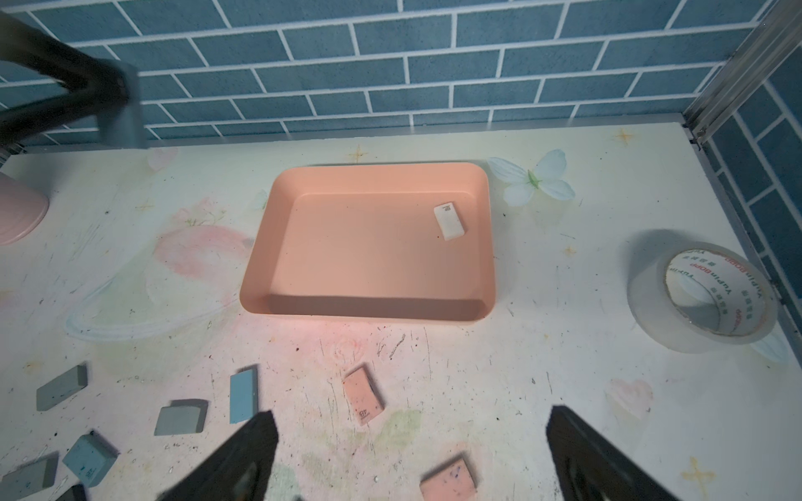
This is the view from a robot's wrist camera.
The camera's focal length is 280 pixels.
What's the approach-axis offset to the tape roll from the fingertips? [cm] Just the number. 19
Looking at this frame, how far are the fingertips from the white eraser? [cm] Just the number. 29
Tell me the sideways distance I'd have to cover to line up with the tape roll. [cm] right 31
